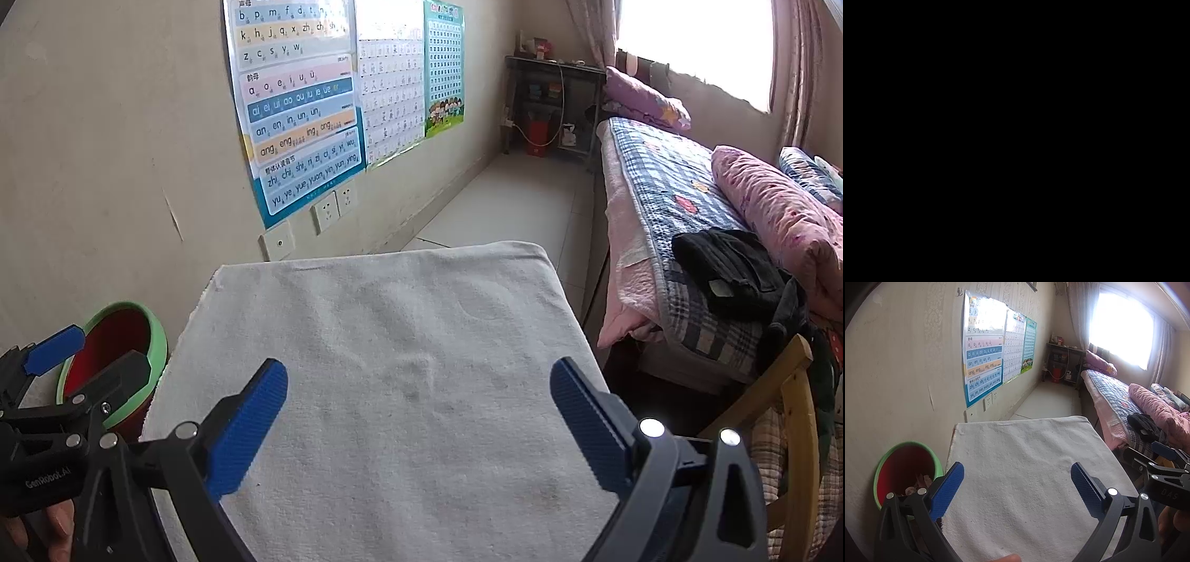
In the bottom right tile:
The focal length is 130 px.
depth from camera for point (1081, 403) 161 centimeters.
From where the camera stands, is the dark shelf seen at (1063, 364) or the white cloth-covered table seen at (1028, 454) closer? Closer: the white cloth-covered table
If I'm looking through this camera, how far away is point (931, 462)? 30 centimeters or so.
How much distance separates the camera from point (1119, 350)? 168 centimeters, roughly.
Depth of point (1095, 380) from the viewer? Estimated at 119 centimeters.
